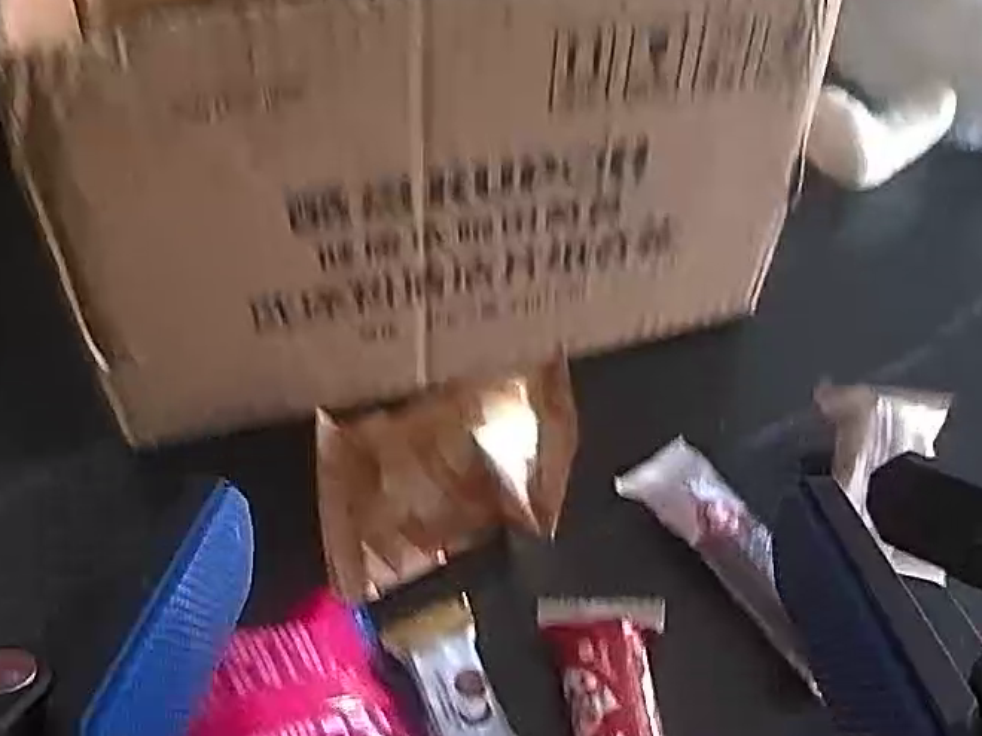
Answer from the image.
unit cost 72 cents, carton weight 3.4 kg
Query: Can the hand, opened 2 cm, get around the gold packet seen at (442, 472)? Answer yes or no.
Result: no
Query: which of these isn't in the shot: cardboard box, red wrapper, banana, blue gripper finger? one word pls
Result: Banana
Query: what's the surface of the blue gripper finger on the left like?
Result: Fine parallel ridges
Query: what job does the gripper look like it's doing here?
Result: It looks like it's picking up or sorting small wrapped packets next to a cardboard box.
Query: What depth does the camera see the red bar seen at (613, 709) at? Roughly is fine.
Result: 21 cm
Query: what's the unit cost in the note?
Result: The unit cost is 72 cents.
